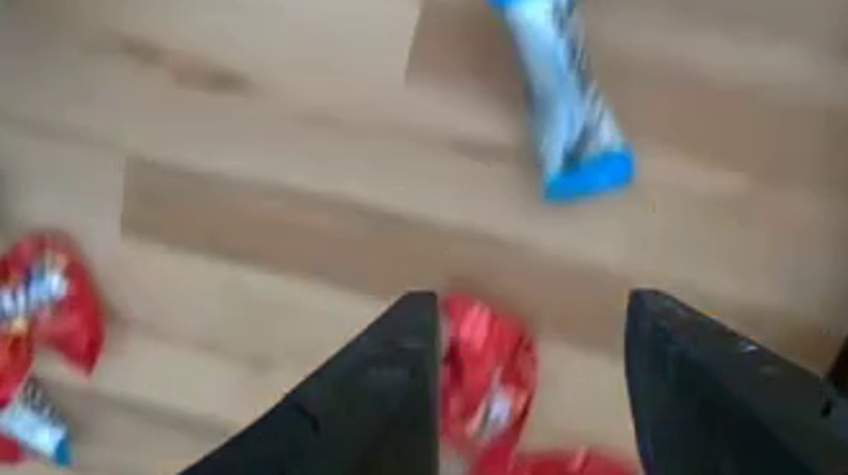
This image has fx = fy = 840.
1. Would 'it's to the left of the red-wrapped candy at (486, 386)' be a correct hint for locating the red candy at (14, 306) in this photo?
yes
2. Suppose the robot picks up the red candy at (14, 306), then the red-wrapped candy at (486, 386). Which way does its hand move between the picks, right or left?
right
